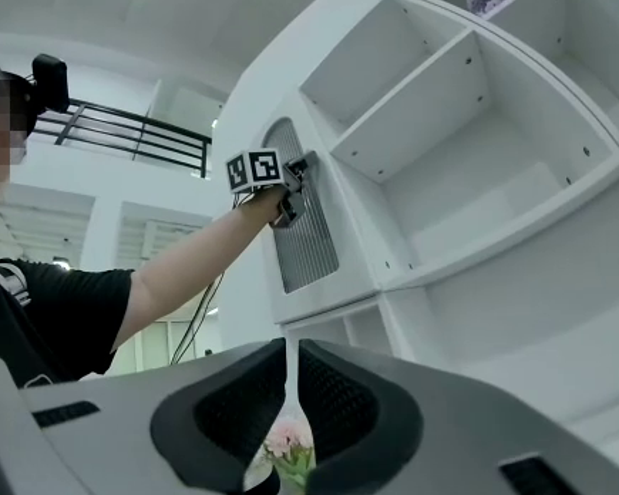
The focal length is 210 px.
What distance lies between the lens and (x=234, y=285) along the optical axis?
1.452 meters

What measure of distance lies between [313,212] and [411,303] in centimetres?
29.3

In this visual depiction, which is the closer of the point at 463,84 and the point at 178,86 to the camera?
the point at 463,84

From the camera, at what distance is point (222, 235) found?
36.3 centimetres

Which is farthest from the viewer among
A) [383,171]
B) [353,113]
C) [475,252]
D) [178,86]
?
[178,86]

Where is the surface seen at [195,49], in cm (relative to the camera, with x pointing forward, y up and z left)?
(302.3, 411.8, 230.1)

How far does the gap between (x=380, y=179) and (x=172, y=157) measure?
8.328 ft

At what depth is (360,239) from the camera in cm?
39.9

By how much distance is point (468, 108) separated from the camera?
41.7 cm

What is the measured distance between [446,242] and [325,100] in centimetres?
60.9

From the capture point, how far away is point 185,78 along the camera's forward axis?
2.672 meters

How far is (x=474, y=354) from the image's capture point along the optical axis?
0.445 meters

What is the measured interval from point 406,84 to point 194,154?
2.779 meters

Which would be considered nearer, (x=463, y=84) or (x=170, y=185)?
(x=463, y=84)

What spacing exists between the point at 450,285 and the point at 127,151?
2783mm

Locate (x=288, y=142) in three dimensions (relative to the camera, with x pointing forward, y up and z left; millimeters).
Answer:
(605, 318, 62)

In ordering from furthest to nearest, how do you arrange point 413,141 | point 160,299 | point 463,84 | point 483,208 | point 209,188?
point 209,188 → point 413,141 → point 483,208 → point 463,84 → point 160,299

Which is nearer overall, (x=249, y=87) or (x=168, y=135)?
(x=249, y=87)

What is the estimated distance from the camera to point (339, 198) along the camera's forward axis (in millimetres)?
437

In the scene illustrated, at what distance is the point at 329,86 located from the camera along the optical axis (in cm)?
62.2

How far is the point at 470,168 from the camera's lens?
466 mm

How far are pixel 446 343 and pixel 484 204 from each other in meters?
0.359

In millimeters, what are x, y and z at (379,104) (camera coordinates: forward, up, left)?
(388, 296, -152)
